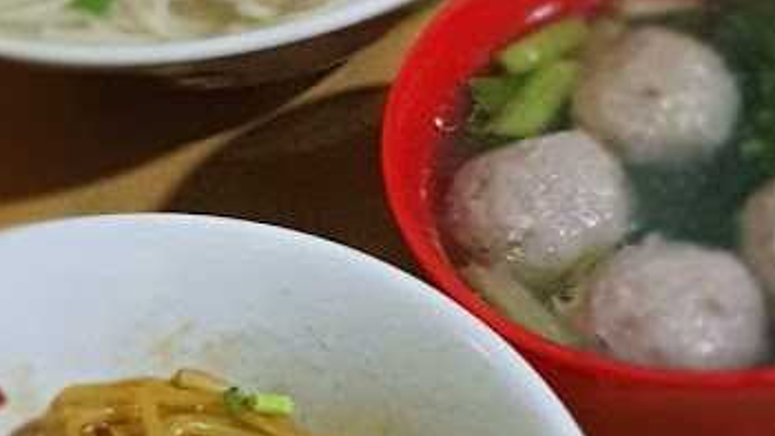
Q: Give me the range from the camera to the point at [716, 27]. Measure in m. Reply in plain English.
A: The range from the camera to the point at [716, 27] is 0.610 m.
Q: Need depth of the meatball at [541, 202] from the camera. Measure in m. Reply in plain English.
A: The distance from the camera to the meatball at [541, 202] is 0.578 m.
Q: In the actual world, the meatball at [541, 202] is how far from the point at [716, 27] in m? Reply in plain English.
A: The real-world distance between the meatball at [541, 202] and the point at [716, 27] is approximately 0.064 m.
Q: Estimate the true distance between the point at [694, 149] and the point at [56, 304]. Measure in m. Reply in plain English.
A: The actual distance between the point at [694, 149] and the point at [56, 304] is close to 0.140 m.
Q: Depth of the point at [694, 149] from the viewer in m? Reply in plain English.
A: Along the camera's viewing axis, the point at [694, 149] is 0.596 m out.
